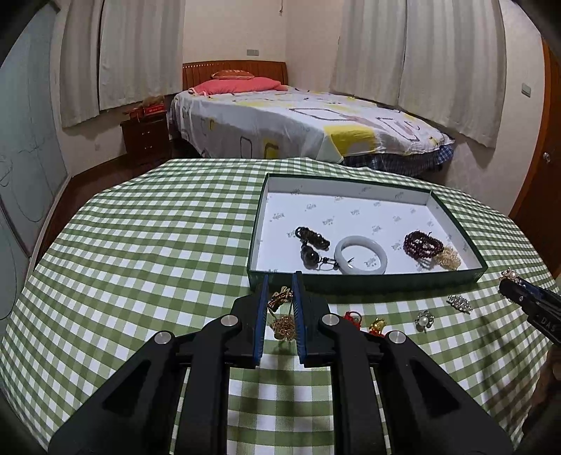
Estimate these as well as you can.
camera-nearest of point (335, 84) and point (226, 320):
Point (226, 320)
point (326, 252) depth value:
26.6 centimeters
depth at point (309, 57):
199.8 centimeters
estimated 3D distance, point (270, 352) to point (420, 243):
24.5 centimeters
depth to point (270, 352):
16.6 centimeters
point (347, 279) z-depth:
19.8 centimeters
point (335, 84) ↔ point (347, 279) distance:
227.4 centimeters
